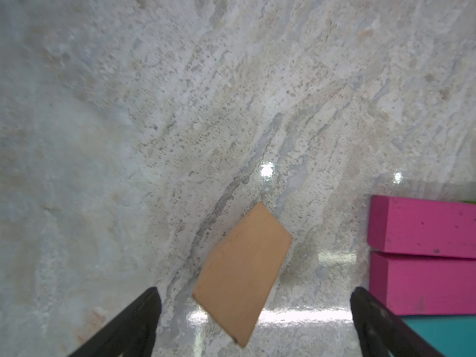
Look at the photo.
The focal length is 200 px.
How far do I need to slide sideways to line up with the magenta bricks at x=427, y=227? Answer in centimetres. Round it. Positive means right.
9
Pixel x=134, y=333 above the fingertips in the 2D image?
no
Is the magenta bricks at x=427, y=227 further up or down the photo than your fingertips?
up
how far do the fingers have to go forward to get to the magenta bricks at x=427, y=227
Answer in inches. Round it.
1
